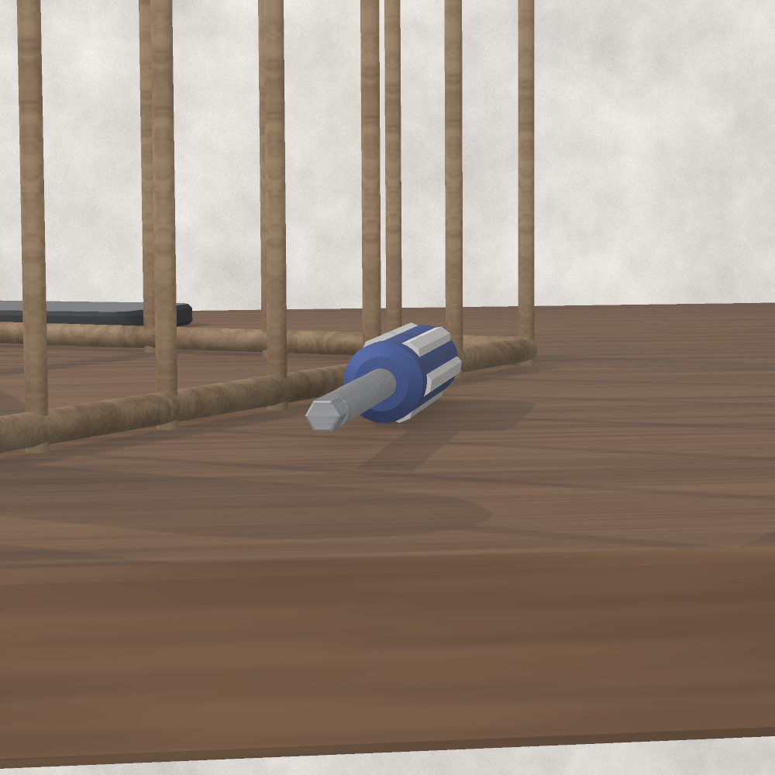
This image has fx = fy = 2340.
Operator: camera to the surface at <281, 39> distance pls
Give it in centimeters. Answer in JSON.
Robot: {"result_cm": 57.4}
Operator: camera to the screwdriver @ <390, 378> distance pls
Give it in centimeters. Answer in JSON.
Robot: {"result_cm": 53.3}
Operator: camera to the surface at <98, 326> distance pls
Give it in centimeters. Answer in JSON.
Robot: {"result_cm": 78.6}
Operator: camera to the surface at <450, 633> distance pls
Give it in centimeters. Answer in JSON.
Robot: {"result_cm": 35.5}
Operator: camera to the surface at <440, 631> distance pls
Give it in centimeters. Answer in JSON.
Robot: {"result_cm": 35.4}
